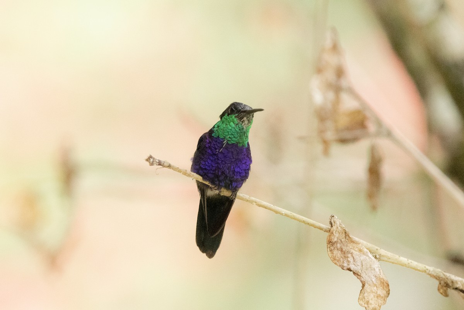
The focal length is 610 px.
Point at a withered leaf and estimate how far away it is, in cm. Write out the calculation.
Pixel: (336, 98)
Edge pixels: (328, 32), (343, 142)
Apparent size = sqrt((343 - 328)^2 + (142 - 32)^2) = 111 px
Real size ≈ 7.2 cm
Distance from the camera = focal length * real size / apparent size = 610 * 7.2 / 111 = 39.6 cm
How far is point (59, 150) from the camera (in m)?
0.50
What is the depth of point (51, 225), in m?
0.49
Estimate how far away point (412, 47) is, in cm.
49.3
